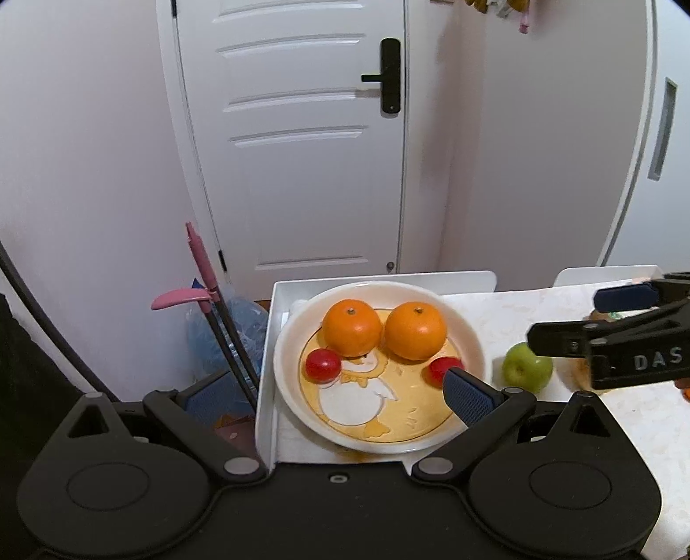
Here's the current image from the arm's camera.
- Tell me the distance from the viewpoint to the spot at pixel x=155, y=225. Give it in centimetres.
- 89.3 cm
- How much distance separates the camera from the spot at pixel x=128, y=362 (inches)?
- 27.3 in
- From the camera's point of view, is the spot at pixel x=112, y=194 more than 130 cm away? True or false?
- false
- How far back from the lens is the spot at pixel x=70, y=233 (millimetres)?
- 504 mm
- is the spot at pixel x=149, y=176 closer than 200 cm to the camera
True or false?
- true
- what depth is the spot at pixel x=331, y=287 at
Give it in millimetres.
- 372 mm
